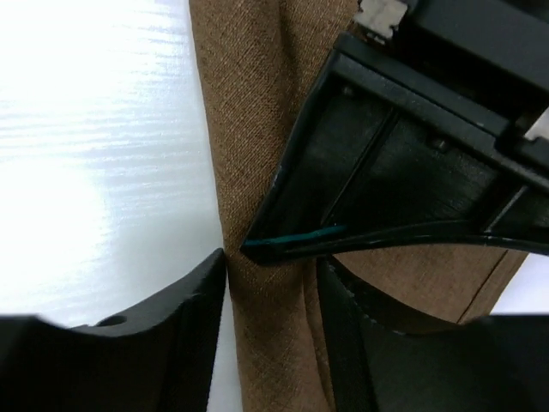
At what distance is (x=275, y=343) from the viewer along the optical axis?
15.4cm

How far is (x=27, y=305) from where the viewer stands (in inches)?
5.06

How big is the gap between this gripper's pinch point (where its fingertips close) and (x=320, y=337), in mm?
59

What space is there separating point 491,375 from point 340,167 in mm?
81

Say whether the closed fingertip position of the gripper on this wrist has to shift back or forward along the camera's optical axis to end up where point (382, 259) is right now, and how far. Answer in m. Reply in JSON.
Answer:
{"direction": "forward", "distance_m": 0.032}

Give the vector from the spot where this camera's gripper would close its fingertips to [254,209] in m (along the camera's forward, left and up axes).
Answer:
(-0.010, 0.005, 0.020)

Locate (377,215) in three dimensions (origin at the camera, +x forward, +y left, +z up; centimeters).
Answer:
(11.2, -3.5, -0.3)

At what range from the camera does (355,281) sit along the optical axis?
10.5 cm

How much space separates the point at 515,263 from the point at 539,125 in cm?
16.9

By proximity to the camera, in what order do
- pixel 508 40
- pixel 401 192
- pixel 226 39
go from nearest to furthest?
pixel 508 40, pixel 401 192, pixel 226 39

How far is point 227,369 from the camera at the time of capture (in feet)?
0.539

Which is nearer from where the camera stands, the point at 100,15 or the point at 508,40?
the point at 508,40

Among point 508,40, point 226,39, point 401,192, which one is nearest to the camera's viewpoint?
point 508,40

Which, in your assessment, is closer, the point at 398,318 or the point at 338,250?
the point at 398,318

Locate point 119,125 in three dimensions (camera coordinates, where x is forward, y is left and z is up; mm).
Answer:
(129, 59, 31)

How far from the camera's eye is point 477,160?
3.71 inches

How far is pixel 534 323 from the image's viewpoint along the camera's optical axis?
34 mm

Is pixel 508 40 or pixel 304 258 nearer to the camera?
pixel 508 40

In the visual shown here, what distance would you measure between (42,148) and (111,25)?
0.051m

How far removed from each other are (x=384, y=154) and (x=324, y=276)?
0.165ft

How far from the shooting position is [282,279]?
0.482 ft

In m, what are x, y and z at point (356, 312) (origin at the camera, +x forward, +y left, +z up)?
(0.081, -0.021, -0.026)

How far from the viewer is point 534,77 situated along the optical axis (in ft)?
0.245

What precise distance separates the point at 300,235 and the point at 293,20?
89 millimetres

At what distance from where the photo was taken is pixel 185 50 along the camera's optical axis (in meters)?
0.132

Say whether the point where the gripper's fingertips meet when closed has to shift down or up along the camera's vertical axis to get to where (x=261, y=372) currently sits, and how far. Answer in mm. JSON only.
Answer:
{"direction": "down", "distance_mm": 57}

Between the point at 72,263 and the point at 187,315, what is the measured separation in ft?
0.240
